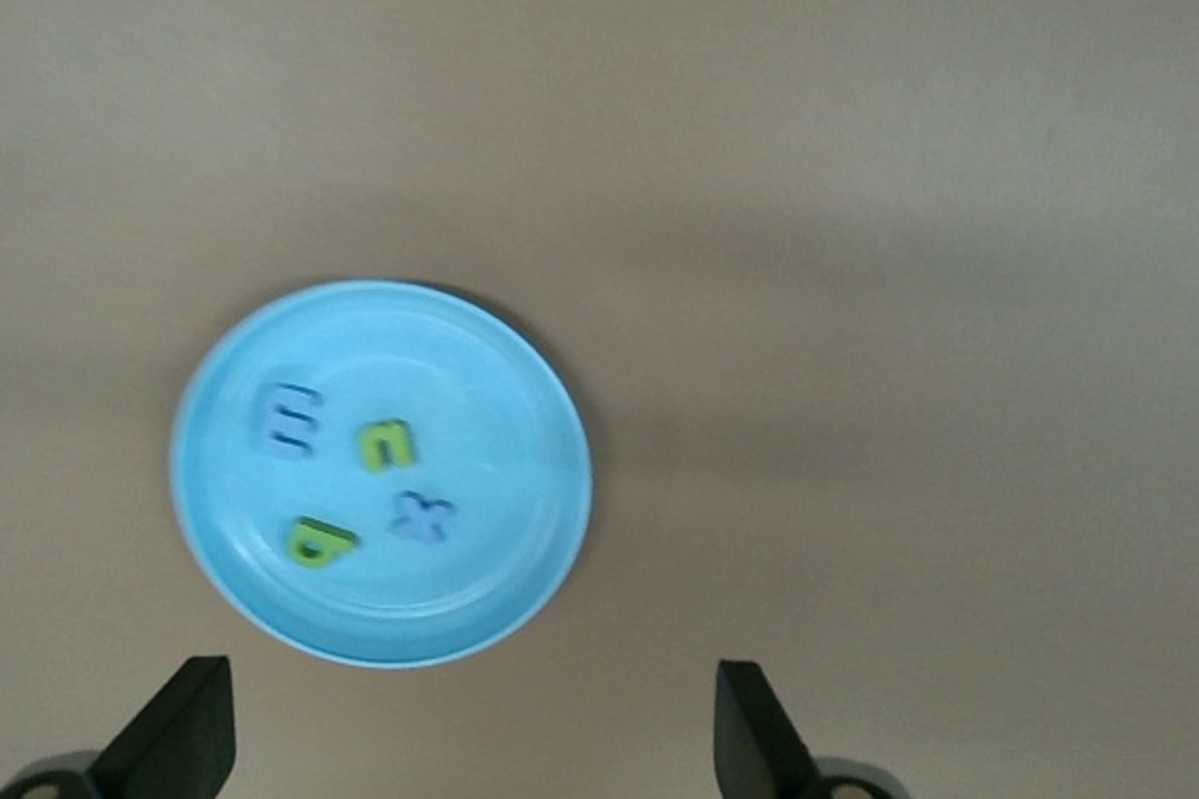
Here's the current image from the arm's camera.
> 0.08 meters of clearance, enough for the blue plate located at (383, 483)?
No.
> From the camera, how far is the blue plate located at (383, 483), in meters? A rough figure will do. Reply in plain English.
The depth at the blue plate located at (383, 483) is 0.42 meters.
> Can you measure the small green letter located at (317, 545) to the blue plate located at (383, 483), in meters? A rough figure will do. Reply in plain English.
In the real scene, the small green letter located at (317, 545) and the blue plate located at (383, 483) are separated by 0.05 meters, point to point.
> distance camera the small green letter located at (317, 545)
Measure in meters. A rough figure will do. Reply in plain English.
The small green letter located at (317, 545) appears at a camera distance of 0.43 meters.
